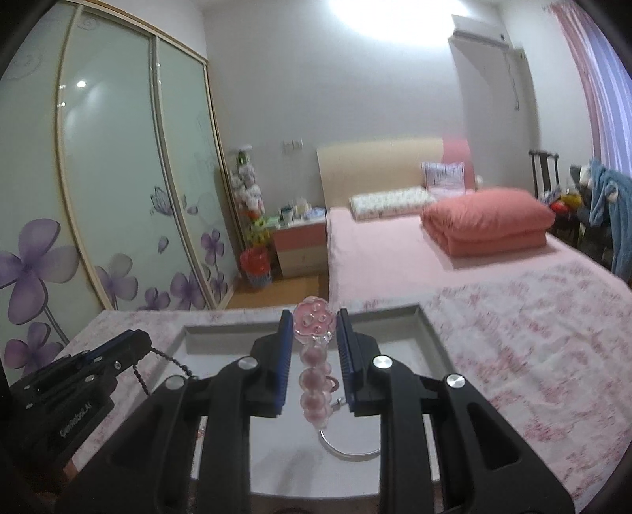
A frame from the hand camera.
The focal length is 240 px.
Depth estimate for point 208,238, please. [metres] 1.728 metres
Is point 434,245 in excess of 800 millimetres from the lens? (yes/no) yes
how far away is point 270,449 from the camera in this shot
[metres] 0.163 metres
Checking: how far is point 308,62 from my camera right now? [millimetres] 1665 millimetres
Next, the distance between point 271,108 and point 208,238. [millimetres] 1262 millimetres
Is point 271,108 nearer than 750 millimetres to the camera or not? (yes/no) no
